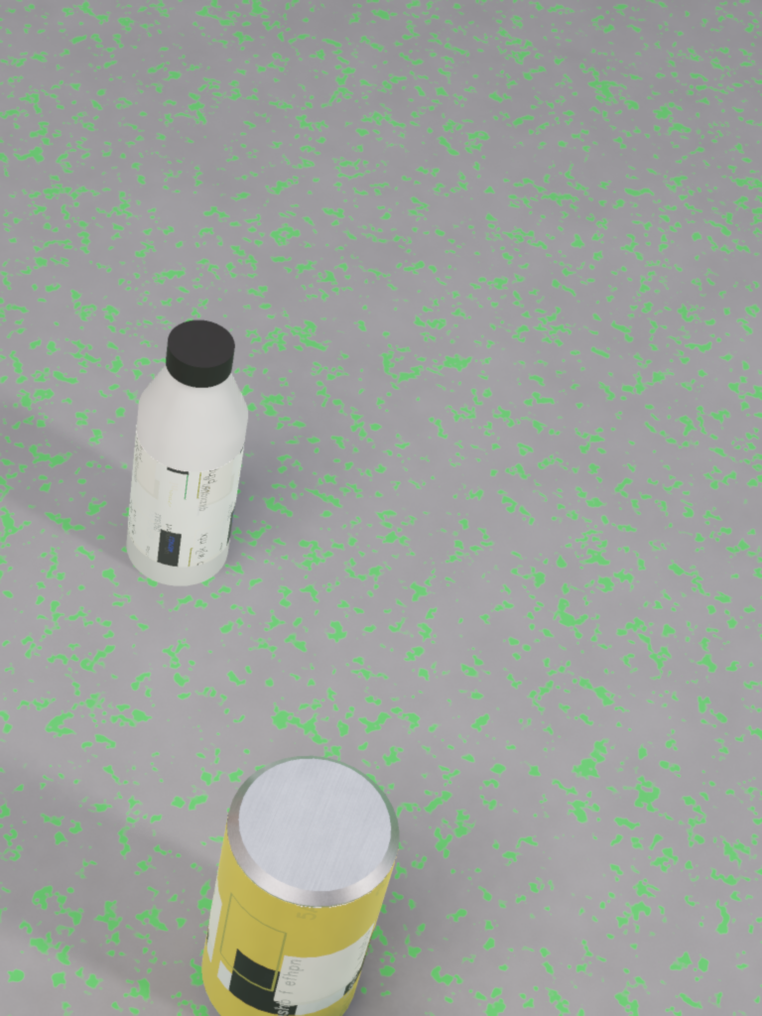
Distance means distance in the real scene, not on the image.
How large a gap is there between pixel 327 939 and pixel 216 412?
254mm

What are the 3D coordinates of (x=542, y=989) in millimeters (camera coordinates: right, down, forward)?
(70, 208, 845)

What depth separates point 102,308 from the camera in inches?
42.36

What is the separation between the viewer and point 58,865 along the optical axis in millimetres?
849

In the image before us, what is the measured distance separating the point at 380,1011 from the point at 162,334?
0.41m

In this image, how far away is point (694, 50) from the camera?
1324 mm

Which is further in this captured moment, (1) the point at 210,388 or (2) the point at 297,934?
(1) the point at 210,388

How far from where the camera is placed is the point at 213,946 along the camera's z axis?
2.582ft

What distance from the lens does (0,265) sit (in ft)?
3.56

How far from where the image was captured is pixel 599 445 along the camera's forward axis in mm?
1065

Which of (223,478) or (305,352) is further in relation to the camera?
(305,352)

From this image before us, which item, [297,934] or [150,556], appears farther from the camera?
[150,556]

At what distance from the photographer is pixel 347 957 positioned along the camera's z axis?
0.77 metres

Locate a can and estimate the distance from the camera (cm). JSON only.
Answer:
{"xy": [298, 889], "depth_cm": 72.1}

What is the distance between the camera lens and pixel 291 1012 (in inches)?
30.94

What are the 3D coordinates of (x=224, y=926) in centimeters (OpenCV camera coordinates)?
(-6.1, 16.4, 76.5)

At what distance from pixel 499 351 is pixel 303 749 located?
0.976 ft
